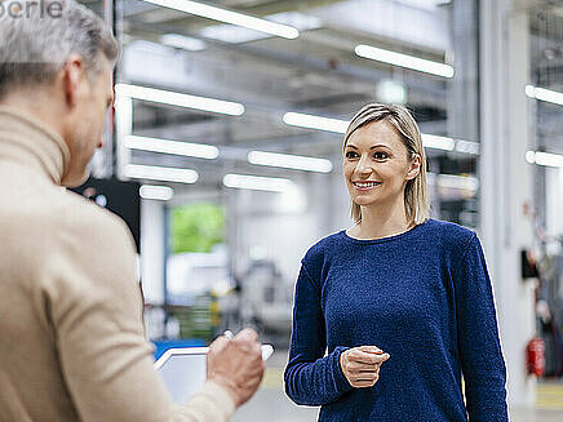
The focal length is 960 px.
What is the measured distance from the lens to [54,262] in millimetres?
960

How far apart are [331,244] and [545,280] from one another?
9.60 m

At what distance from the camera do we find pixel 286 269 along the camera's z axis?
831 inches

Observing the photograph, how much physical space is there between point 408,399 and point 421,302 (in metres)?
0.19

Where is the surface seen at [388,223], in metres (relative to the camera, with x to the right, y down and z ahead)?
(0.22, 0.03, 2.00)

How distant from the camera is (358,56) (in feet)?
34.0

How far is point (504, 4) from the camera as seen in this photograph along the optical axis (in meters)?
8.48

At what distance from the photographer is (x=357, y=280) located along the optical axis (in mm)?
1935

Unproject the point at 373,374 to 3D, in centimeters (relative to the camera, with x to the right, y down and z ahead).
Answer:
(17, 31, 180)

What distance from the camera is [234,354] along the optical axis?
1.16 meters

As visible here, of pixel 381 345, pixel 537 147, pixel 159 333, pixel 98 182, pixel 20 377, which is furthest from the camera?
pixel 159 333

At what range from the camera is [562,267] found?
1061cm

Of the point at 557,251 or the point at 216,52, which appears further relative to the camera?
the point at 216,52

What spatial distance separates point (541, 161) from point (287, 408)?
3430 millimetres

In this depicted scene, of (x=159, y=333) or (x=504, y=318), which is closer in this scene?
(x=504, y=318)

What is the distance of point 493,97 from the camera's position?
8.41 m

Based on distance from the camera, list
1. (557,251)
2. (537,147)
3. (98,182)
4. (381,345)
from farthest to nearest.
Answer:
(557,251) → (537,147) → (98,182) → (381,345)

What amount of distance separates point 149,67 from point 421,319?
1166cm

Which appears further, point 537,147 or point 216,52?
point 216,52

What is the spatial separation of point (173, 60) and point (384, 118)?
11700 mm

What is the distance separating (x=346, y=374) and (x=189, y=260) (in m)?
23.2

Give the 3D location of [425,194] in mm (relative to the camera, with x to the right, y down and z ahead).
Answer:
(305, -35, 2041)

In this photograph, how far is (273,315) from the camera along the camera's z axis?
17.6 metres
